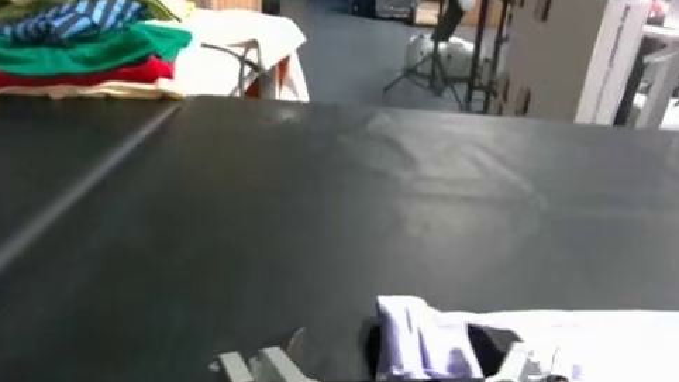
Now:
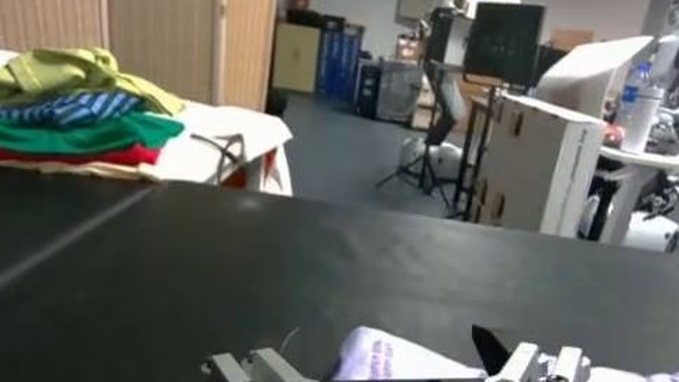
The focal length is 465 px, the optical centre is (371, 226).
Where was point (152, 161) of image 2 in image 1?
[170, 75]
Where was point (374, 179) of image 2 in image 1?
[381, 83]
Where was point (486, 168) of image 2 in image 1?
[507, 61]
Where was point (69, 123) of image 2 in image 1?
[71, 37]
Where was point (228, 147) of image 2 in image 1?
[246, 54]
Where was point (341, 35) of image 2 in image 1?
out of view
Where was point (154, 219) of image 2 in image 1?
[189, 140]
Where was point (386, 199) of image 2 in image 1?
[397, 104]
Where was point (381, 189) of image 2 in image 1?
[389, 94]
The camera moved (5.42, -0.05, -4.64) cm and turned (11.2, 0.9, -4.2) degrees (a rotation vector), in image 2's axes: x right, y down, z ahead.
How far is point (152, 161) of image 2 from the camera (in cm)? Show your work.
Same point in image 1: (170, 75)
Lens distortion: small
With the camera's turn undone = (170, 75) rotated by (-11.2, -0.9, 4.2) degrees = (179, 156)
Shift in x = 179 - 152 = 27 px
Pixels from centre = 179 - 371 = -192 px
Depth = (focal length * move right - pixels from centre * move ahead) / shift = (465 * 5.42 - (-192) * (-4.64)) / 27 = (2520.3 - 890.88) / 27 = 1629.42 / 27 = 60.3 cm
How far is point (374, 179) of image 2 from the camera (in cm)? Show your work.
Same point in image 1: (381, 83)
Lens distortion: small
With the camera's turn undone = (381, 83) rotated by (-11.2, -0.9, 4.2) degrees = (380, 179)
Shift in x = 380 - 374 = 6 px, too small to triangulate
Depth ≈ 357.1 cm
